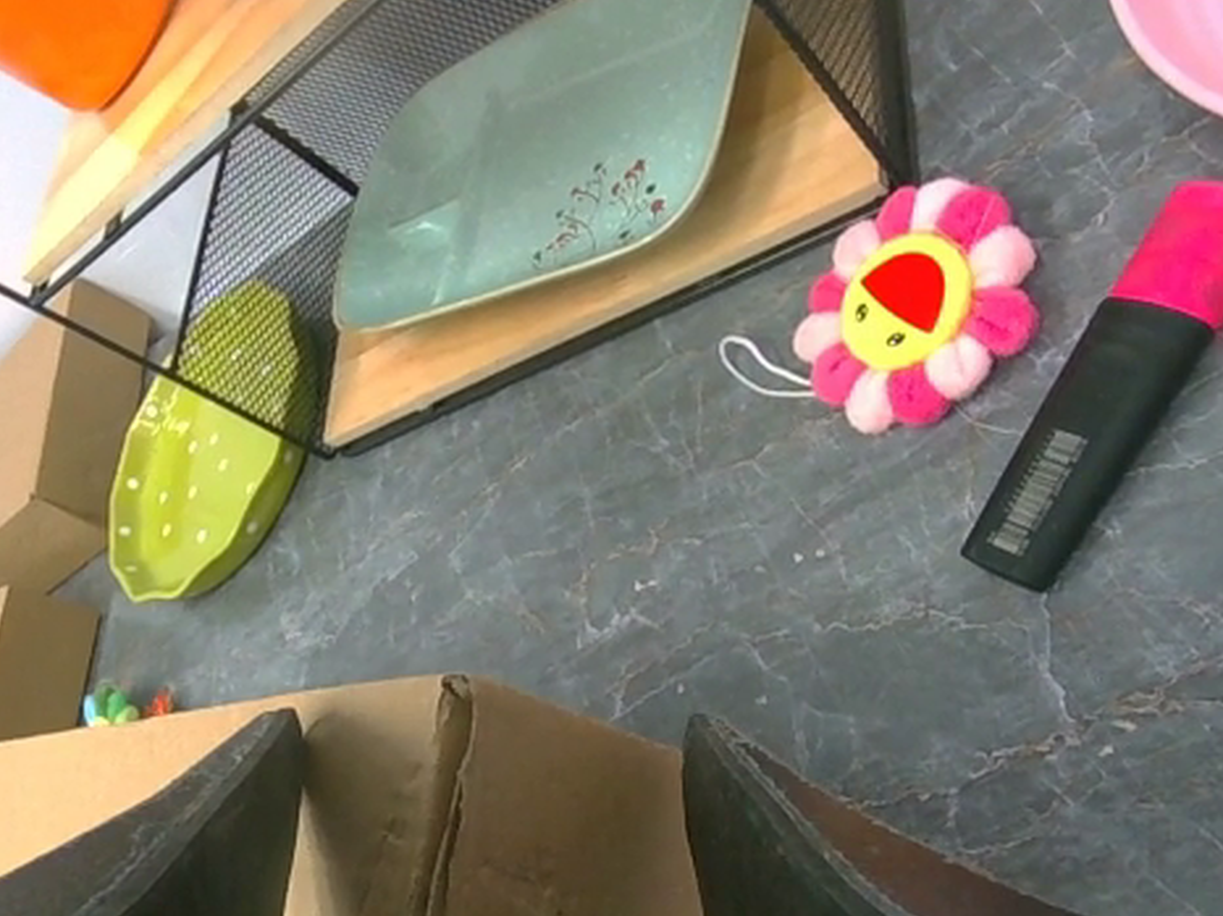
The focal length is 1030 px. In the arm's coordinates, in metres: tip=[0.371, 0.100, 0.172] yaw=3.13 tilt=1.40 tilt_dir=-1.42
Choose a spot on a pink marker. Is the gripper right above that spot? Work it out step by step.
Pink marker: at (1135, 355)
Going straight down, the gripper lands at: (496, 736)
Error right in the picture ≈ 0.079 m
Error up in the picture ≈ 0.111 m
Picture right, in the arm's axes = (cos(yaw), sin(yaw)) = (cos(3.13), sin(3.13)) = (-1.000, 0.012)
Picture up, in the arm's axes = (-sin(yaw), cos(yaw)) = (-0.012, -1.000)
Move = error right × picture right + error up × picture up = 0.079 × (-1.000, 0.012) + 0.111 × (-0.012, -1.000) = (-0.080, -0.110) m
Target = tip + move = (0.371, 0.100) + (-0.080, -0.110) = (0.291, -0.010) m
Distance to move = √((-0.080)² + (-0.110)²) = 0.136 m
Lined up (within 0.02 m)? 0.136 ≥ 0.02, so no
